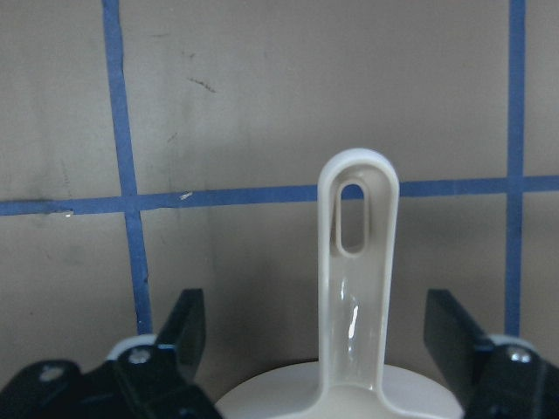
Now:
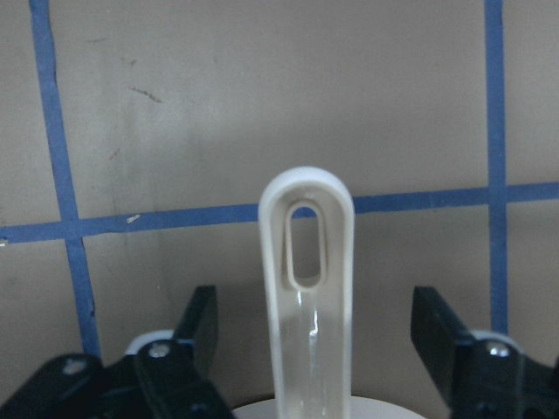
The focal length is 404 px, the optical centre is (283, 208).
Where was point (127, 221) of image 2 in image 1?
[181, 198]
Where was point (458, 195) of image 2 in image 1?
[480, 183]
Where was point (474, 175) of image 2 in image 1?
[494, 166]
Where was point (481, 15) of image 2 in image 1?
[506, 22]
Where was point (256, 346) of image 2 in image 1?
[291, 314]
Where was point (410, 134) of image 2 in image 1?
[438, 128]
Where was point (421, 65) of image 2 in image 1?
[450, 66]
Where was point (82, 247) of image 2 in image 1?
[139, 220]
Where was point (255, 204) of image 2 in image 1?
[296, 186]
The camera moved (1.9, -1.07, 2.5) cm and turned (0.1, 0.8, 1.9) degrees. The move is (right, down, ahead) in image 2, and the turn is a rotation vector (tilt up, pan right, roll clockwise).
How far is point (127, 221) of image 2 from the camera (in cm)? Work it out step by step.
Match in image 1: (181, 198)
Lens distortion: small
With the camera's turn undone = (181, 198) rotated by (-0.1, -0.8, -1.9) degrees = (175, 202)
Shift in x = 175 - 127 = 48 px
Pixels from centre = 175 - 283 = -108 px
Depth = (focal length * move right - pixels from centre * move ahead) / shift = (404 * 1.9 - (-108) * 2.5) / 48 = (767.6 - (-270)) / 48 = 1037.6 / 48 = 21.6 cm
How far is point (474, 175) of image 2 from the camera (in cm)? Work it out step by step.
Match in image 1: (494, 166)
Lens distortion: small
With the camera's turn undone = (494, 166) rotated by (-0.1, -0.8, -1.9) degrees = (485, 160)
Shift in y = 160 - 175 = -15 px
Pixels from centre = 160 - 208 = -48 px
Depth = (focal length * move down - pixels from centre * move ahead) / shift = (404 * (-1.07) - (-48) * 2.5) / (-15) = (-432.28 - (-120)) / (-15) = -312.28 / (-15) = 20.8 cm
